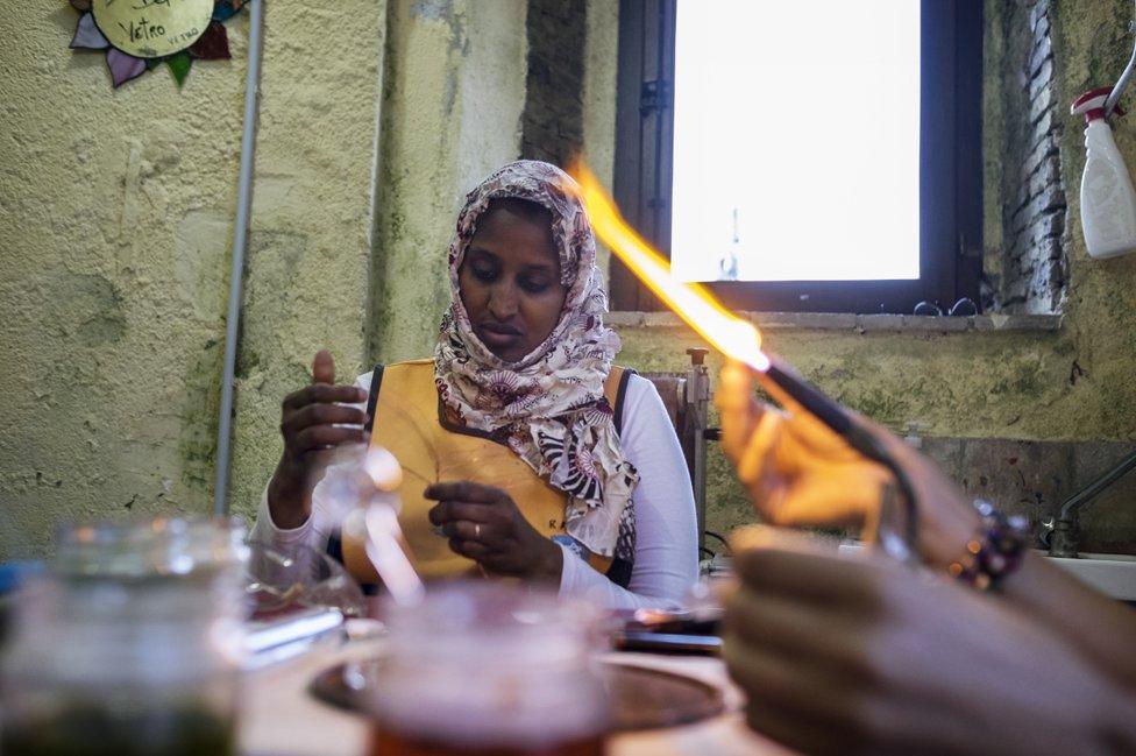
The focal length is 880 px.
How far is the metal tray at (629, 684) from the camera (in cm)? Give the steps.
Opposite edges: (315, 676), (724, 705)
Real span ≈ 31.5 cm
Span in the image = √((724 - 315)² + (705 - 676)²) = 410 px
Distance from the camera = focal length × real span / span in the image = 880 × 31.5 / 410 = 67.6 cm
